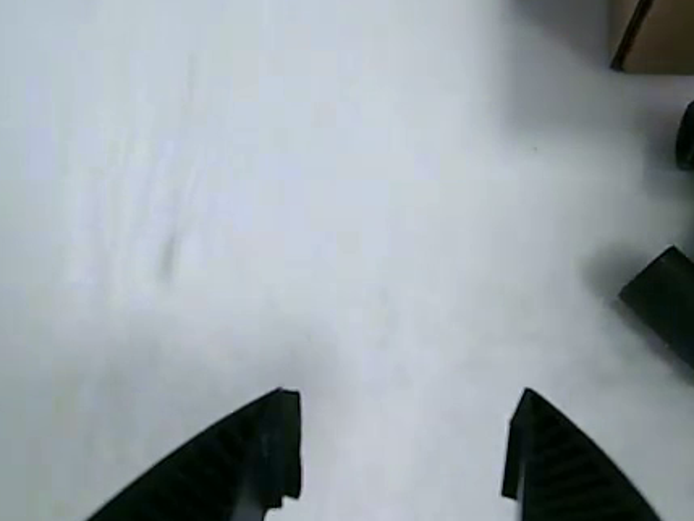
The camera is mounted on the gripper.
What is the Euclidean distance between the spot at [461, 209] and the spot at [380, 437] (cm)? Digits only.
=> 7
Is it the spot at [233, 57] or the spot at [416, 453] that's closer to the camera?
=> spot at [416, 453]
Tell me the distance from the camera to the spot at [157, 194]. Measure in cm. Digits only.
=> 21
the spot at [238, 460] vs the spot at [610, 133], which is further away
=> spot at [610, 133]
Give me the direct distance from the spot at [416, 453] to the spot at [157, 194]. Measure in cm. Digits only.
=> 10
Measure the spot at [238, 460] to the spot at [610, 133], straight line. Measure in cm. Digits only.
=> 15
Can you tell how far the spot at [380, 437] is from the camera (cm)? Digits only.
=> 18
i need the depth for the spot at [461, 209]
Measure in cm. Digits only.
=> 20
